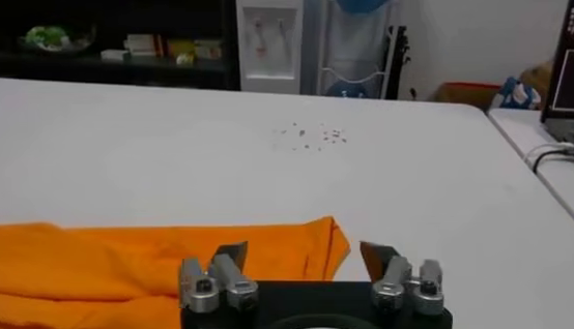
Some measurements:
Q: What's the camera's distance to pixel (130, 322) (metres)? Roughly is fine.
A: Its depth is about 0.28 metres.
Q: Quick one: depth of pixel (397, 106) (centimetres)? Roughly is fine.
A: About 65 centimetres.
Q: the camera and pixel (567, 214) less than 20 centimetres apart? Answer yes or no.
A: No.
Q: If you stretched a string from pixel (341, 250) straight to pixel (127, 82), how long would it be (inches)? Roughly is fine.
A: About 79 inches, straight-line.
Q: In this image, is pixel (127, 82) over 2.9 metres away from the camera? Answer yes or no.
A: No.
